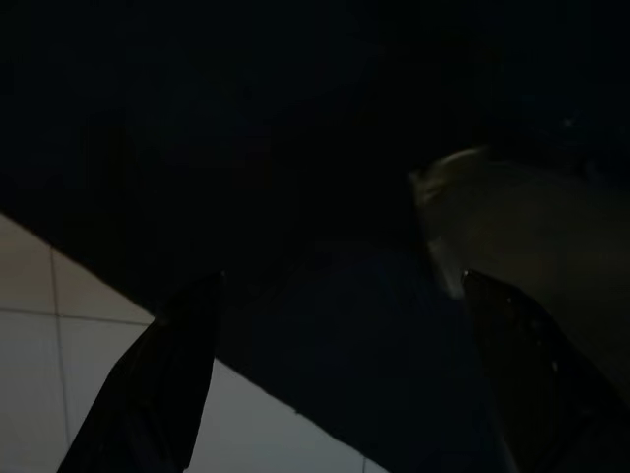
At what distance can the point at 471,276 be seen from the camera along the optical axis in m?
0.107

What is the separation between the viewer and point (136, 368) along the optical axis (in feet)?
0.230

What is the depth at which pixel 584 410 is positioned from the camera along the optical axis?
0.064 meters

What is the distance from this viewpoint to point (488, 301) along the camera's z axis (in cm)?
9.6

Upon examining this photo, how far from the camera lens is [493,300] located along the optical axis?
0.093 m

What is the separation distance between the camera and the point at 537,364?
7.5 centimetres

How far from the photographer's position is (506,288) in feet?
0.303

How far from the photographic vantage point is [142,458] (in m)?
0.067

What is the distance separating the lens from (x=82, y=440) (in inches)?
2.45
